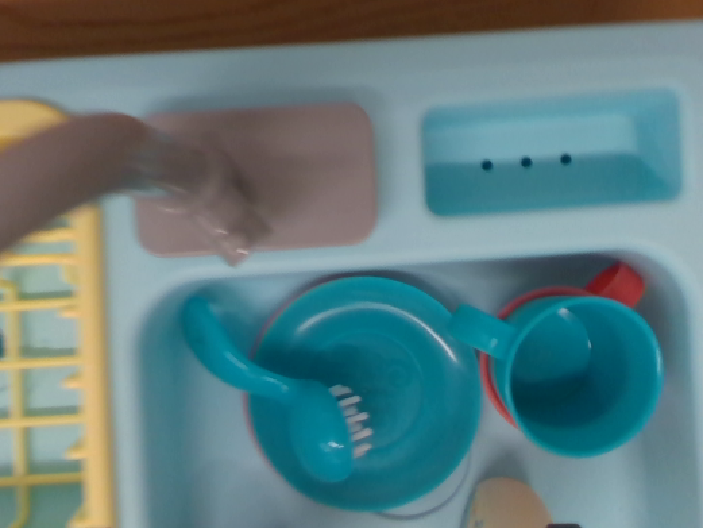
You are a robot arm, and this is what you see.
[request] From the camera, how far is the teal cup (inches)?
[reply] 13.3
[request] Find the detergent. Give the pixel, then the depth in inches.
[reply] not found
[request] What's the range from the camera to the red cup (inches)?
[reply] 12.7
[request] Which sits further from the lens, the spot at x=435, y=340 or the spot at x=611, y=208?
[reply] spot at x=435, y=340
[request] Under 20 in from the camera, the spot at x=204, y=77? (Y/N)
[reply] Y
